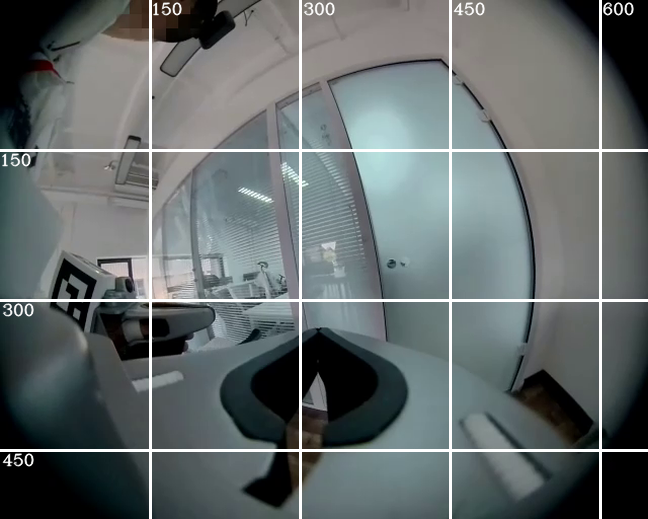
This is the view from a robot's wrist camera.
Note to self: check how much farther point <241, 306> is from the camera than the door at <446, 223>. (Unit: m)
0.399

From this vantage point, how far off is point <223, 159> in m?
1.007

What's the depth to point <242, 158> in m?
0.924

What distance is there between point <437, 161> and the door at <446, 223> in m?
0.298

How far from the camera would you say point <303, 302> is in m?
0.787

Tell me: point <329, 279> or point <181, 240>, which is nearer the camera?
point <329, 279>

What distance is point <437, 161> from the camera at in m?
0.549

